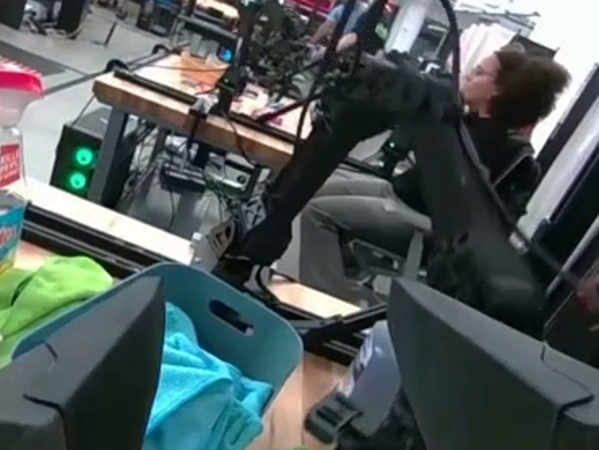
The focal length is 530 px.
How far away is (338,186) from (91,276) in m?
1.842

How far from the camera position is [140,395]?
8.6 centimetres

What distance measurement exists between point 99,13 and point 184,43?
134.66 inches

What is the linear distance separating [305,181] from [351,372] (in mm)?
244

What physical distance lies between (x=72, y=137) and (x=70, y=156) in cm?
8.9

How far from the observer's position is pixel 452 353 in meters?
0.085

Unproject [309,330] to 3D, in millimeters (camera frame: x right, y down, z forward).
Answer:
(11, 151, 766)

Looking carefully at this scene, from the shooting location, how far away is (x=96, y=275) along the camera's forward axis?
0.662 meters

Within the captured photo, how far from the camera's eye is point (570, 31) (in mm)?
4742

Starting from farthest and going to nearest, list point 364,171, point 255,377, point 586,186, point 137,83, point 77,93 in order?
point 77,93, point 364,171, point 137,83, point 586,186, point 255,377

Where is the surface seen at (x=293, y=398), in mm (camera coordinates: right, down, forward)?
(-10, 218, 668)

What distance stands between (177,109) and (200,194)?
3.861ft

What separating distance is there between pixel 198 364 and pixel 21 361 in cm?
38.5

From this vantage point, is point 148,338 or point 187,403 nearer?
point 148,338

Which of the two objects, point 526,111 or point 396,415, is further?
point 526,111

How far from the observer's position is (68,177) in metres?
2.239

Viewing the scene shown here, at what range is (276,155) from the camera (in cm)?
169.3

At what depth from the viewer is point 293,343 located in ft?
1.872

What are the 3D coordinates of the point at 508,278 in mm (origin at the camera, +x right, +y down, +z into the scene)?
(149, 39, 400)

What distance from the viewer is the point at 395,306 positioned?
0.108 m

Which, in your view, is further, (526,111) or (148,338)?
(526,111)

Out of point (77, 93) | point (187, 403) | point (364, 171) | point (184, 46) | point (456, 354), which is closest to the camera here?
point (456, 354)

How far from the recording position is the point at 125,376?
76 mm
